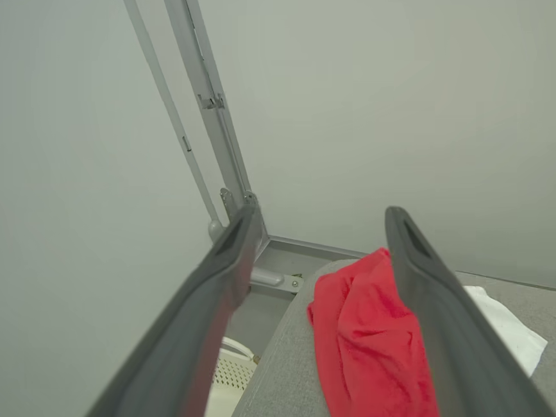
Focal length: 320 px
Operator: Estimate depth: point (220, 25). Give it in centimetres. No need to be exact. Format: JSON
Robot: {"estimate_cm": 55}
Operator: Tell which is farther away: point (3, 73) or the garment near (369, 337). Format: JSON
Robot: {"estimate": "point (3, 73)"}
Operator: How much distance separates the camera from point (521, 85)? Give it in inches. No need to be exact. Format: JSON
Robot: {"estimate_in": 16}
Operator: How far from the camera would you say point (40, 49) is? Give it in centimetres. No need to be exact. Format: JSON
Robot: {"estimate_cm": 38}
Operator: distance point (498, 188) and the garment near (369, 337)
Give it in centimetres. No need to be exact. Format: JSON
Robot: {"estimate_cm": 43}
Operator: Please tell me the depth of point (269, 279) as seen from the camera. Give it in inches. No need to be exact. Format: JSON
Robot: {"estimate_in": 30}
